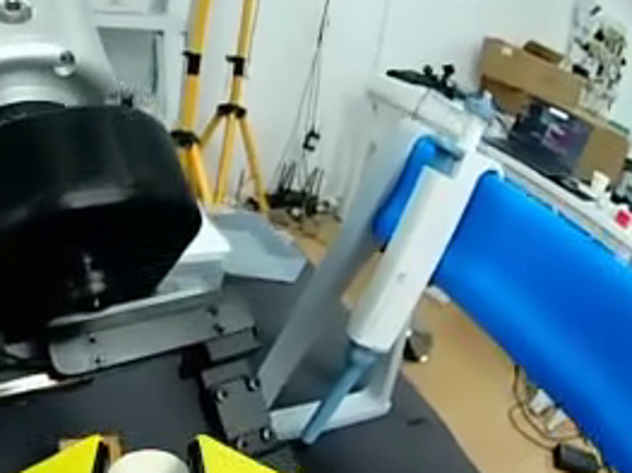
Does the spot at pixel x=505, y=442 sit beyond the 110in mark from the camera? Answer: No
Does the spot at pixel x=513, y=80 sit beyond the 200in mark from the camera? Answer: No
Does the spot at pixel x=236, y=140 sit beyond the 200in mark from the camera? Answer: No
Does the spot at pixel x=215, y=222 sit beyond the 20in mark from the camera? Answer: Yes
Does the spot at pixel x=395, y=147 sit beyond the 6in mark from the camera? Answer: Yes
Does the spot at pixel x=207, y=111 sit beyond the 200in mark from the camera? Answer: No
